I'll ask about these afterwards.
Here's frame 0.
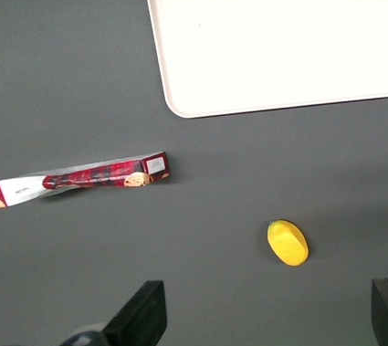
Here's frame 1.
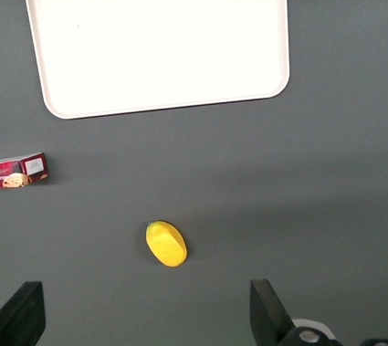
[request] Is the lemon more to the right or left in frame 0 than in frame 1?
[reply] right
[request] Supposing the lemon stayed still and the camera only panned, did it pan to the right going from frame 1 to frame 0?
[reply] no
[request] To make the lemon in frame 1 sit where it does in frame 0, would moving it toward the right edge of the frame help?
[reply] yes
